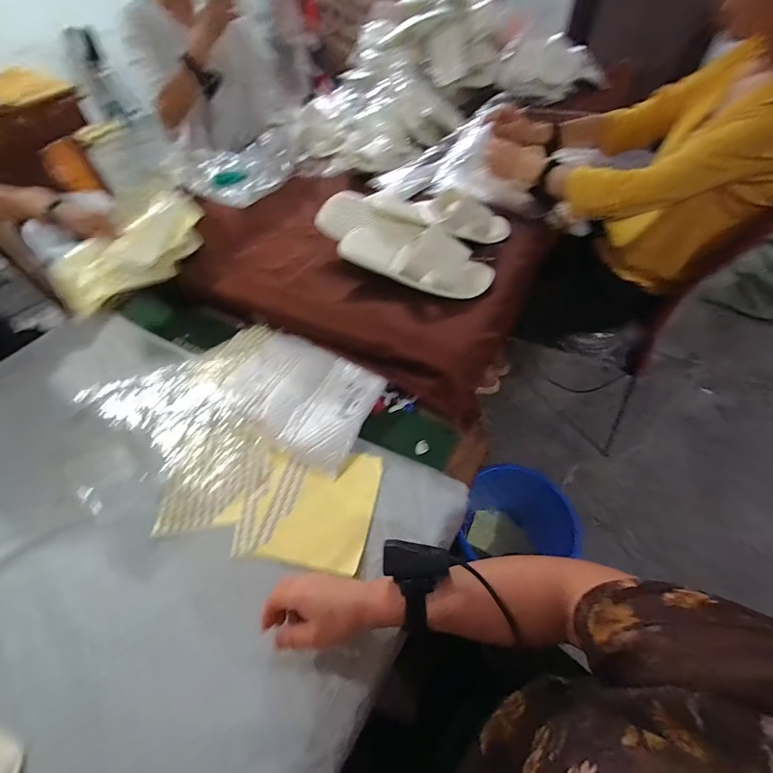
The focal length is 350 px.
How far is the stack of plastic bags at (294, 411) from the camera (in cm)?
61.4
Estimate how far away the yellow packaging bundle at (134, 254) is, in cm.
69.6
